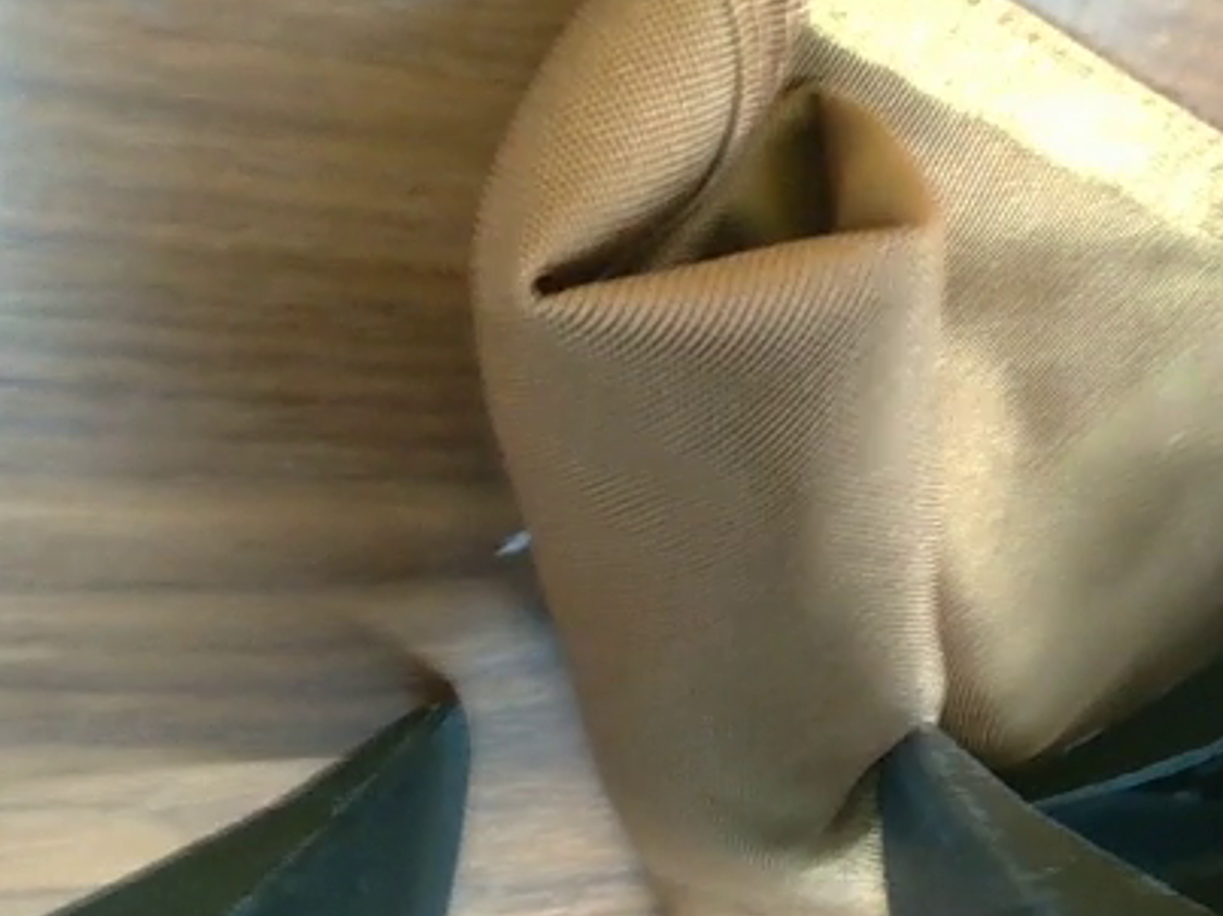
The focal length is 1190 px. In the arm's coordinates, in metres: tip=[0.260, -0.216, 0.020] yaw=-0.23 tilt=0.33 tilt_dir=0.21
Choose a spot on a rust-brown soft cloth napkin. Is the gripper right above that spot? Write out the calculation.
Rust-brown soft cloth napkin: pixel (784, 316)
Where the gripper would land: (667, 735)
Gap right in the picture ≈ 0.008 m
Gap up in the picture ≈ 0.066 m
Picture right, in the arm's axes = (cos(yaw), sin(yaw)) = (cos(-0.23), sin(-0.23)) = (0.974, -0.228)
Picture up, in the arm's axes = (-sin(yaw), cos(yaw)) = (0.228, 0.974)
Move = gap right · picture right + gap up · picture up = 0.008 · (0.974, -0.228) + 0.066 · (0.228, 0.974) = (0.023, 0.062) m
Goal = tip + move = (0.260, -0.216) + (0.023, 0.062) = (0.283, -0.154) m
Length of the move = √(0.023² + 0.062²) = 0.066 m
Lined up (within 0.02 m)? 0.066 ≥ 0.02, so no
